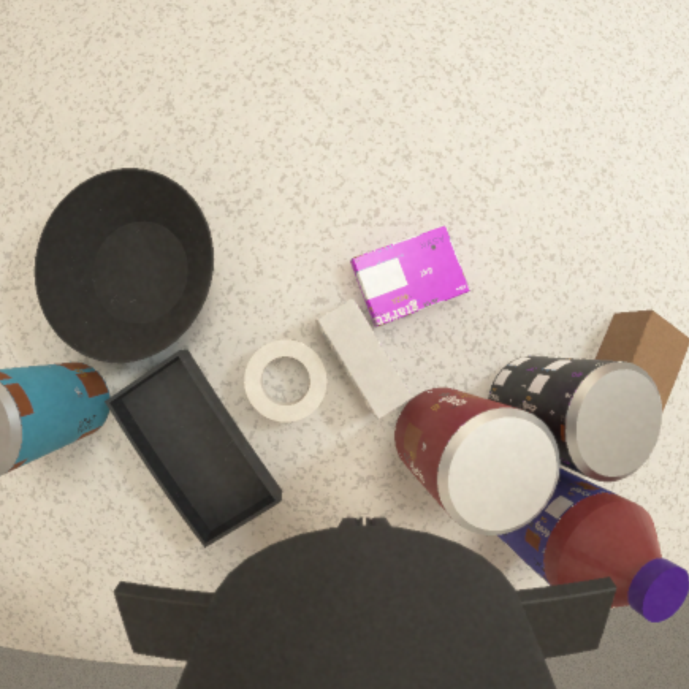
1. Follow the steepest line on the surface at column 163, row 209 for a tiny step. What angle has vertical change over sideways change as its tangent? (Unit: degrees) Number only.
57
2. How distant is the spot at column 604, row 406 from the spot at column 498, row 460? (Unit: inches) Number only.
2.5
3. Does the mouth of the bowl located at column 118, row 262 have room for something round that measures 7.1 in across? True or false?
false
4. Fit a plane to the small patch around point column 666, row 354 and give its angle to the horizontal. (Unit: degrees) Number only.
0
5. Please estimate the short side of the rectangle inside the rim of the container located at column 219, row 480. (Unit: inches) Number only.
2.3
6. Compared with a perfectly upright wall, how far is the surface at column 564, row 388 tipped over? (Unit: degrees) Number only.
0
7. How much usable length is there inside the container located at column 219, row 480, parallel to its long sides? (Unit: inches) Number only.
4.4
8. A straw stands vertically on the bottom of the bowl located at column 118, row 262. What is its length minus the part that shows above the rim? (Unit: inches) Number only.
1.7
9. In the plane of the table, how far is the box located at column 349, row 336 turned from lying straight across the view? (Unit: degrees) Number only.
58
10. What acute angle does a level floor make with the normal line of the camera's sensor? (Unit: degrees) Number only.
85
